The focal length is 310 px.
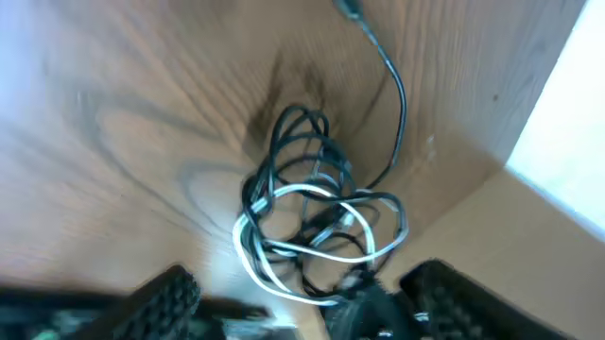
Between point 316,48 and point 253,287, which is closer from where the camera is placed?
point 316,48

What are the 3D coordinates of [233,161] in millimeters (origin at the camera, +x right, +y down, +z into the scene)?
(-66, -9, 284)

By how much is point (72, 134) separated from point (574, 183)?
3.216 ft

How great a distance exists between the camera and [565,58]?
0.545m

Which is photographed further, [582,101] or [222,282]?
[582,101]

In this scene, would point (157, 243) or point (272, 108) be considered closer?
point (272, 108)

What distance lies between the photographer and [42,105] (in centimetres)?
17.2

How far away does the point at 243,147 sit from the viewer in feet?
0.915

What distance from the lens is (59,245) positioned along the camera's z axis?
0.243m

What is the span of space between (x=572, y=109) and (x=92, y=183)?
2.627 feet

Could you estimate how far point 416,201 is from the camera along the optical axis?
68.4 cm

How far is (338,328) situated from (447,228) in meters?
0.773

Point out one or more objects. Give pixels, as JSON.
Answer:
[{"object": "tangled black-and-white cables", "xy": [316, 225]}]

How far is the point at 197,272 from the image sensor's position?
1.255ft

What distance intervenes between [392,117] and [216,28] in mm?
249

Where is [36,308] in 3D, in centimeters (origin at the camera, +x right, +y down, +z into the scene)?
(-23.5, 12.1, 26.6)

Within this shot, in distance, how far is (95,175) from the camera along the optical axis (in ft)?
0.717

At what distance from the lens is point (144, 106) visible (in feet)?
0.669
